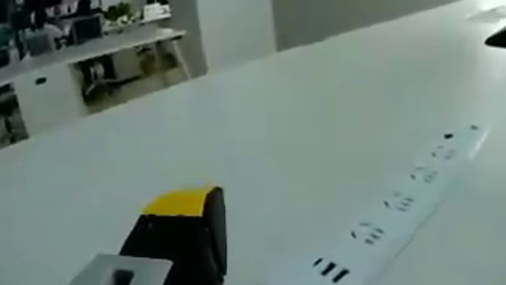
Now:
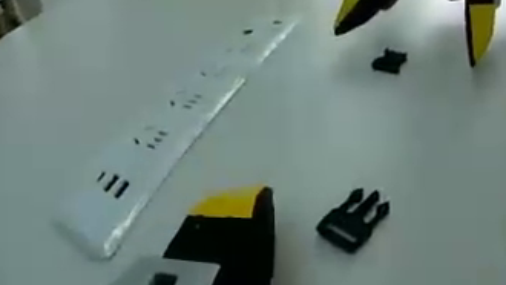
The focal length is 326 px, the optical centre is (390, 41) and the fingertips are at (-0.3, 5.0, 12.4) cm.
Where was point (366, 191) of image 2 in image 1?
out of view
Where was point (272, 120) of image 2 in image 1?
[478, 228]
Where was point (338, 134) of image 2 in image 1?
out of view
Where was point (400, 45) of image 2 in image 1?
out of view
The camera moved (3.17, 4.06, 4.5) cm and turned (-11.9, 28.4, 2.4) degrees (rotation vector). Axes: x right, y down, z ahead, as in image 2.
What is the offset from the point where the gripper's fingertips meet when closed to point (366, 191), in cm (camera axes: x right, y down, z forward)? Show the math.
Same point in image 1: out of view, so can't triangulate
Estimated depth ≈ 14.4 cm
Right of the camera ≈ -1.2 cm
Down from the camera ≈ 7.2 cm
Offset = (right, down, depth) − fingertips = (-1.2, 7.2, 14.4) − (-0.3, 5.0, 12.4) = (-0.9, 2.2, 2.0) cm
Between the fingers? no
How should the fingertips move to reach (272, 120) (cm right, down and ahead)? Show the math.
Same point in image 1: (478, 228)
Lens distortion: too large to triangulate
Estimated depth ≈ 18.7 cm
Right of the camera ≈ -7.3 cm
Down from the camera ≈ 4.9 cm
Offset = (right, down, depth) − fingertips = (-7.3, 4.9, 18.7) − (-0.3, 5.0, 12.4) = (-7.0, -0.1, 6.3) cm
Between the fingers? no
